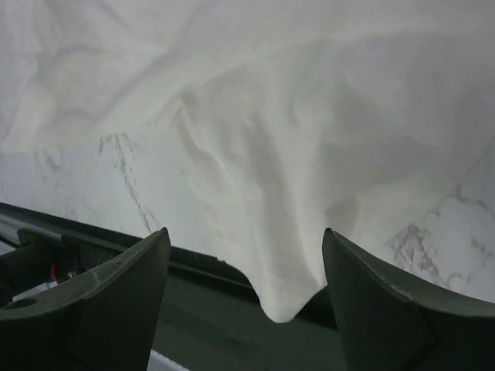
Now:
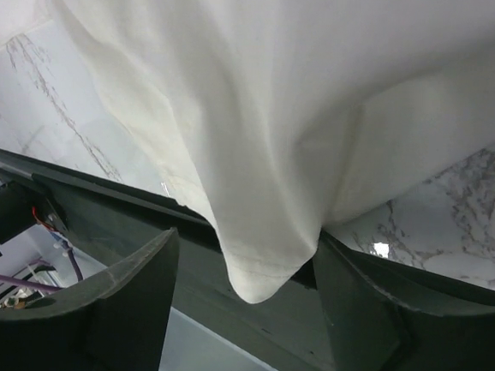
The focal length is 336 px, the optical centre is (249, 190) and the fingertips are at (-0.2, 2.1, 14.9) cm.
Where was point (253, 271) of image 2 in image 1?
[281, 296]
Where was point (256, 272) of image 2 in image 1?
[283, 297]
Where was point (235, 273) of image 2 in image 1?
[268, 298]
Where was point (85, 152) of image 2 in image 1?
[137, 218]
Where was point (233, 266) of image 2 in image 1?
[267, 292]
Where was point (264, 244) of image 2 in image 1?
[290, 278]
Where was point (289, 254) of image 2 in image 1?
[306, 286]
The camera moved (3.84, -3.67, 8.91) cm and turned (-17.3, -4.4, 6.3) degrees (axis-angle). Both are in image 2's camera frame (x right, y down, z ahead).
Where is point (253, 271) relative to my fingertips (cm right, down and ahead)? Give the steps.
Same point in image 1: (281, 296)
Lens distortion: small
With the camera's turn undone = (281, 296) rotated by (17.3, 4.4, -6.3) degrees = (311, 187)
Shift in y = 187 - 271 = -84 px
Pixels from centre = 187 - 190 = -3 px
Depth = (focal length * move down - pixels from centre * move ahead) / shift = (336 * (-3.67) - (-3) * 8.91) / (-84) = (-1233.12 - (-26.73)) / (-84) = -1206.39 / (-84) = 14.4 cm
Right of the camera = (x - centre x) * depth / focal length = (253 - 249) * 14.4 / 336 = 0.2 cm
Down from the camera = (y - centre y) * depth / focal length = (271 - 190) * 14.4 / 336 = 3.5 cm
From the fingertips = (right, down, depth) - fingertips = (0.2, 3.5, 14.4) - (-0.2, 2.1, 14.9) = (0.4, 1.4, -0.5) cm
If I closed now, would that point be between the fingertips? yes
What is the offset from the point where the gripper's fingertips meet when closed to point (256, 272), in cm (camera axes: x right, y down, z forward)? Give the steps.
Same point in image 1: (283, 297)
Lens distortion: small
With the camera's turn undone = (283, 297) rotated by (17.3, 4.4, -6.3) degrees = (313, 187)
Shift in y = 187 - 272 = -85 px
Pixels from centre = 187 - 190 = -3 px
Depth = (focal length * move down - pixels from centre * move ahead) / shift = (336 * (-3.67) - (-3) * 8.91) / (-85) = (-1233.12 - (-26.73)) / (-85) = -1206.39 / (-85) = 14.2 cm
Right of the camera = (x - centre x) * depth / focal length = (256 - 249) * 14.2 / 336 = 0.3 cm
Down from the camera = (y - centre y) * depth / focal length = (272 - 190) * 14.2 / 336 = 3.5 cm
From the fingertips = (right, down, depth) - fingertips = (0.3, 3.5, 14.2) - (-0.2, 2.1, 14.9) = (0.5, 1.4, -0.7) cm
If I closed now, would that point be between the fingertips? yes
